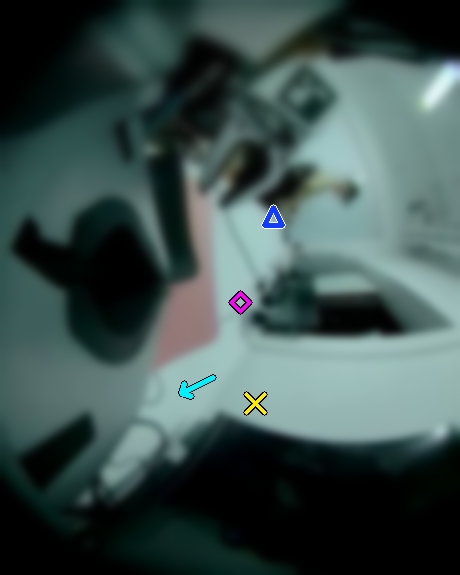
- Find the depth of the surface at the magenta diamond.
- About 458 millimetres from the camera.
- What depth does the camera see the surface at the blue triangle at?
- Roughly 1023 millimetres from the viewpoint.
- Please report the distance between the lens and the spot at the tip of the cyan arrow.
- The camera is 226 millimetres from the spot at the tip of the cyan arrow.
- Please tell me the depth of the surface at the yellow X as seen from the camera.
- Estimated at 318 millimetres.
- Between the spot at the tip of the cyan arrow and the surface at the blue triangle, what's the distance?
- It comes to 1214 millimetres.
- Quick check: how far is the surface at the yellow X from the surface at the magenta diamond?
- 320 millimetres
